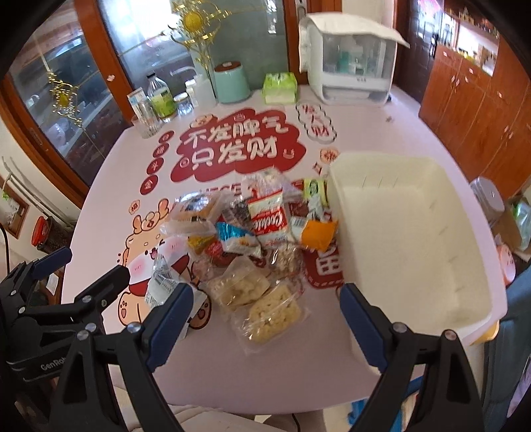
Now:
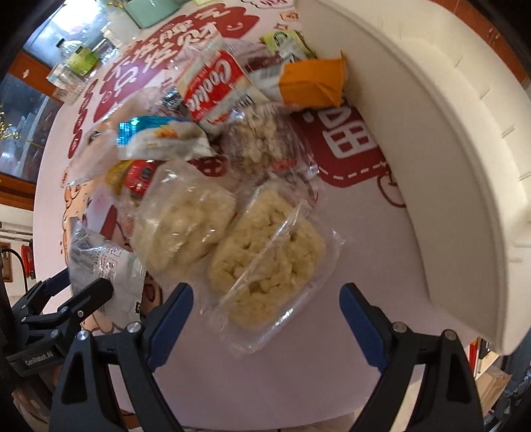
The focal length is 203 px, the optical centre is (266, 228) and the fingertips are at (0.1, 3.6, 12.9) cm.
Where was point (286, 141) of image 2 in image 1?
[297, 263]
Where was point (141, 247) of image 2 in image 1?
[217, 292]
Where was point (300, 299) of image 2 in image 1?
[284, 334]
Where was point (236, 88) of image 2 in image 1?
[281, 230]
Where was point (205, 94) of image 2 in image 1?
[265, 224]
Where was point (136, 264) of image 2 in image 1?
[201, 297]
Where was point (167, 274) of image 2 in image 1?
[225, 307]
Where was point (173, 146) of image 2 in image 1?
[245, 248]
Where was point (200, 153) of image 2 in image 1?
[255, 255]
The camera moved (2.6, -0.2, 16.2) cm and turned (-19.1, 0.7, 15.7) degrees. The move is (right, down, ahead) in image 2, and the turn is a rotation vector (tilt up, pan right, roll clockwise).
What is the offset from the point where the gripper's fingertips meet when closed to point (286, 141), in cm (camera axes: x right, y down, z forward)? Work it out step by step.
In image 1: (297, 263)
Lens distortion: too large to triangulate
Estimated depth ≈ 12.1 cm
Right of the camera ≈ 1.3 cm
Down from the camera ≈ -5.6 cm
Offset = (right, down, depth) − fingertips = (1.3, -5.6, 12.1) − (0.1, 3.6, 12.9) = (1.2, -9.2, -0.8) cm
Is that point where the fingertips would close? no
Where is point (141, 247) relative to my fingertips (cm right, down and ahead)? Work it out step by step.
In image 1: (217, 292)
Lens distortion: too large to triangulate
Estimated depth ≈ 11.9 cm
Right of the camera ≈ -8.5 cm
Down from the camera ≈ 1.2 cm
Offset = (right, down, depth) − fingertips = (-8.5, 1.2, 11.9) − (0.1, 3.6, 12.9) = (-8.6, -2.4, -1.0) cm
Is that point where the fingertips would close? no
